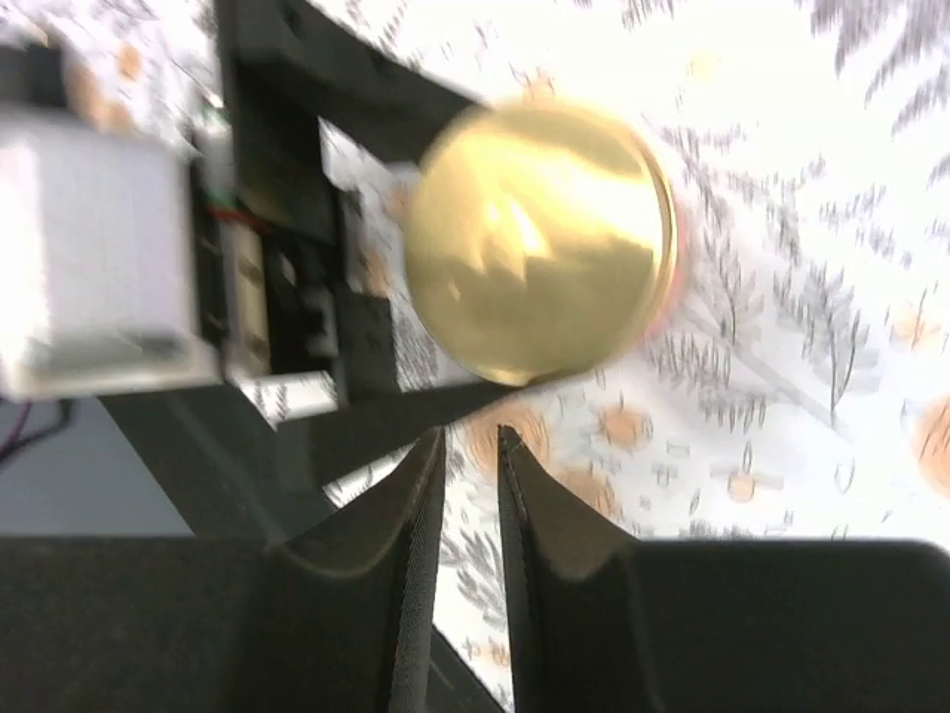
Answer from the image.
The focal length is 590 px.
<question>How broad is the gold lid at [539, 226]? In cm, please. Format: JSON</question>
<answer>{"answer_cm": 8.2}</answer>
